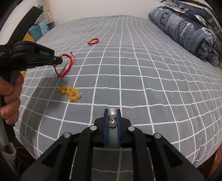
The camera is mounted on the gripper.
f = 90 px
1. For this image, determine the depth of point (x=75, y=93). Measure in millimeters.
154 mm
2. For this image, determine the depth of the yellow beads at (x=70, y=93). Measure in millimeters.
153 mm
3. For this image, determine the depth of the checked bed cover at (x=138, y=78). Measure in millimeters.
182 mm
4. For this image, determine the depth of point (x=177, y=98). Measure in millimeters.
149 mm
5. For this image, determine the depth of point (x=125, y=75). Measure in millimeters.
187 mm
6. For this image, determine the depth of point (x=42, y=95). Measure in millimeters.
153 mm
